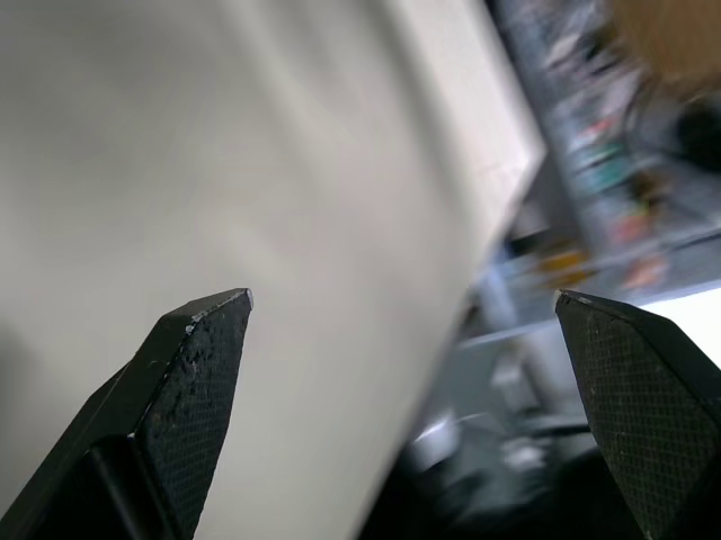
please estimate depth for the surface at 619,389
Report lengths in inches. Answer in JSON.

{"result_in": 3.0}

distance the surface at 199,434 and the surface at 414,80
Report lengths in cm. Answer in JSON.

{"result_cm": 39.9}

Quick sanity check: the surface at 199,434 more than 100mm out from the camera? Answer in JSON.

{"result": false}

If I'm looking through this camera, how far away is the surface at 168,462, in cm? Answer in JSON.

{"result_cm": 6.3}

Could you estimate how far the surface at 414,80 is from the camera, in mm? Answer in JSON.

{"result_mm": 408}

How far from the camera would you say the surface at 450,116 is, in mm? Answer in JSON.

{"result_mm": 471}

